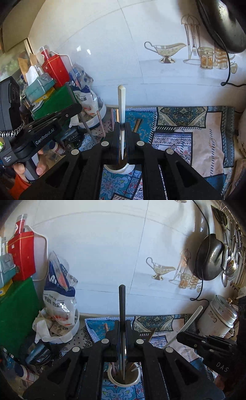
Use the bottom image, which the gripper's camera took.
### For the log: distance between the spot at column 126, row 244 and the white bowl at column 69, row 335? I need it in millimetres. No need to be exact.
approx. 350 mm

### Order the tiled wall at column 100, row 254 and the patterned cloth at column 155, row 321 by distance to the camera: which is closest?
the tiled wall

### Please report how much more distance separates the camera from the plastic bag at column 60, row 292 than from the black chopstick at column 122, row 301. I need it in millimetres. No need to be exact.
approx. 111 mm

